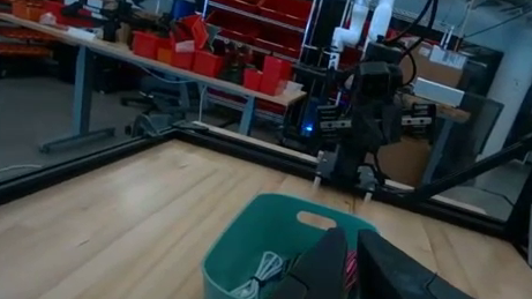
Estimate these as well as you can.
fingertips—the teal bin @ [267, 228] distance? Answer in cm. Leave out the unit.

33.3

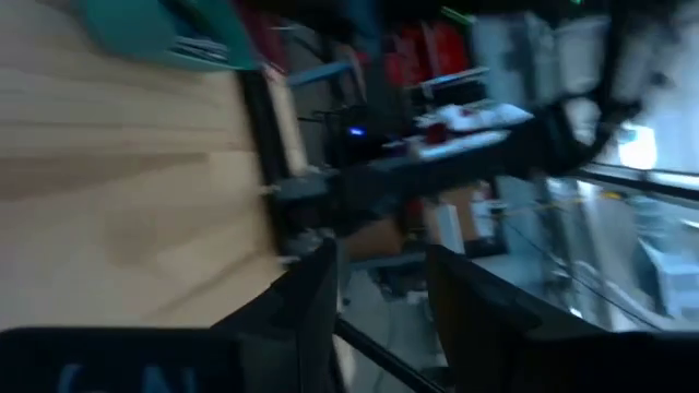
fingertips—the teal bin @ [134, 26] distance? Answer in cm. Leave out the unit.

29.8

